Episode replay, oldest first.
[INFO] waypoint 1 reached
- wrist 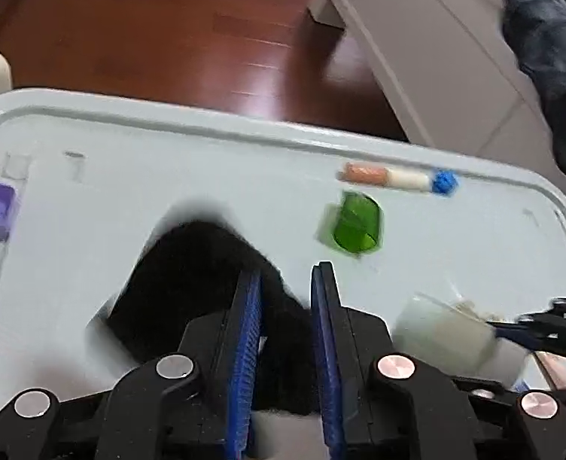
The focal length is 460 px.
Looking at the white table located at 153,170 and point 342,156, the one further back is point 342,156.
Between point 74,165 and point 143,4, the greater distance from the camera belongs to point 143,4.
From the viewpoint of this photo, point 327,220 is 37.1 cm away.
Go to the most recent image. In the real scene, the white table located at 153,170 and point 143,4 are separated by 109.8 cm, point to point.
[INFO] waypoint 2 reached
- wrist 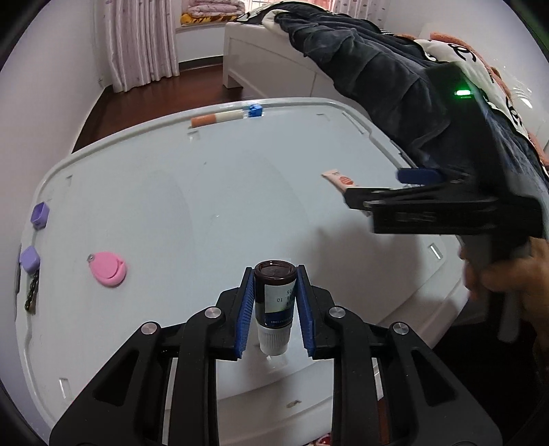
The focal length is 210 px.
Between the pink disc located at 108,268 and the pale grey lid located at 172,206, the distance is 9.7 cm.
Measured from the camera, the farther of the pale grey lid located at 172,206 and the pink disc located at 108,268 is the pale grey lid.
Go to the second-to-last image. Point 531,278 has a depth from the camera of 40.9 cm.
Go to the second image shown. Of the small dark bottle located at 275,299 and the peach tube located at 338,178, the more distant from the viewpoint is the peach tube.
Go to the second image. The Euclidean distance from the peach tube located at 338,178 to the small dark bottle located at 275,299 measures 19.2 cm.
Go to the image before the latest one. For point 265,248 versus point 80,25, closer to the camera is point 265,248.
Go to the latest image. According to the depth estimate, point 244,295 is 9.1 cm from the camera.
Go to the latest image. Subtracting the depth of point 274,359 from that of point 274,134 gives 15.6 cm.
